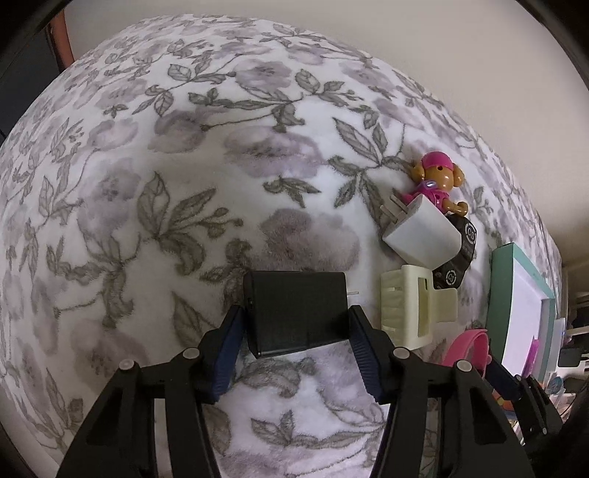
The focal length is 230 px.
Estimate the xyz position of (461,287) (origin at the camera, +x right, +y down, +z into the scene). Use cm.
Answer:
(15.0, 3.1, 16.1)

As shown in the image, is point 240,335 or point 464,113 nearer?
point 240,335

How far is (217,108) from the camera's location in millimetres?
160

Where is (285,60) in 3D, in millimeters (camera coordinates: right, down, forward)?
(-10, -230, 197)

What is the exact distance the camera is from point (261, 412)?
0.112 m

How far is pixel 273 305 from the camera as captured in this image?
3.98 inches

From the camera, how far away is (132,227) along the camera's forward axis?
0.406ft

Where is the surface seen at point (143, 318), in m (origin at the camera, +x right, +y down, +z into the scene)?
(-0.092, 0.040, 0.112)

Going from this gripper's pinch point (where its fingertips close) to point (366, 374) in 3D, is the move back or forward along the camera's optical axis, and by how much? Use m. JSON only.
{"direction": "back", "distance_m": 0.050}

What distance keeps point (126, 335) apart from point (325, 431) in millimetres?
143

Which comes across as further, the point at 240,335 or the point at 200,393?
the point at 240,335

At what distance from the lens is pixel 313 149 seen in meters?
0.164

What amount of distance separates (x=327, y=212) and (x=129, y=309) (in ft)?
0.480

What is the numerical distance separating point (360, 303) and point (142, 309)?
0.456 feet

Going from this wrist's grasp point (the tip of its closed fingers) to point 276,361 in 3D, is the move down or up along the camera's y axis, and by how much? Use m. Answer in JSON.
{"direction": "down", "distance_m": 0.029}

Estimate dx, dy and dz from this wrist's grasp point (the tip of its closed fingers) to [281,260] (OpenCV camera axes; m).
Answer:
(-0.007, -0.030, 0.007)

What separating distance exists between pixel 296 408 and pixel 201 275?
10.0 cm

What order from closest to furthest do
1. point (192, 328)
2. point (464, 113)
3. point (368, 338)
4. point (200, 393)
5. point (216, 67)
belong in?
point (200, 393), point (368, 338), point (192, 328), point (216, 67), point (464, 113)

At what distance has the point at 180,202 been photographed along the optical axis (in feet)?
0.441

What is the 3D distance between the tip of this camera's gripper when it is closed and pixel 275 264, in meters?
0.031

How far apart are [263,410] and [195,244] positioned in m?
0.111

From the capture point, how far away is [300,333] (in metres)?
0.102

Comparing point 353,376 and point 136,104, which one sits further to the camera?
point 136,104

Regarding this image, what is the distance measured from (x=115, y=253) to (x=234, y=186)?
95 mm

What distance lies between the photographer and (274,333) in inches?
3.84

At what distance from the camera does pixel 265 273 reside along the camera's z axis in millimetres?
105

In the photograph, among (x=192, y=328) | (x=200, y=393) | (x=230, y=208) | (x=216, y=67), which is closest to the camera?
(x=200, y=393)
